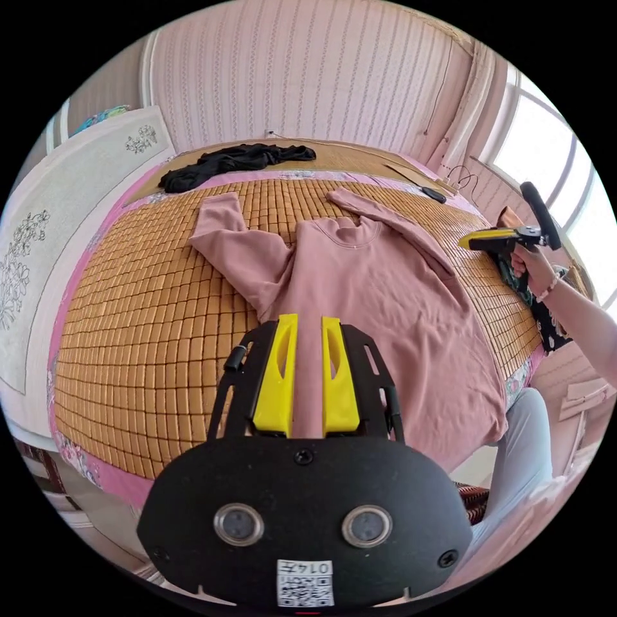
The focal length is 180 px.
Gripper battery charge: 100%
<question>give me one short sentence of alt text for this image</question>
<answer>A gripper with yellow fingers is held over a pink long-sleeved top laid out on a bed.</answer>
<question>need distance the black garment at column 235, row 160 to the spot at pixel column 274, row 468</question>
<answer>around 40.0 in</answer>
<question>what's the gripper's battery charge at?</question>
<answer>100%</answer>
<question>Roughly how far is the spot at pixel column 309, row 427 from the spot at pixel column 358, row 319 in the actual scene?</question>
<answer>around 7.9 in</answer>
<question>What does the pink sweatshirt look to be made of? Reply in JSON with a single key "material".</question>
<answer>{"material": "fabric"}</answer>
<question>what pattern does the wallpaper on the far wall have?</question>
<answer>vertical stripes</answer>
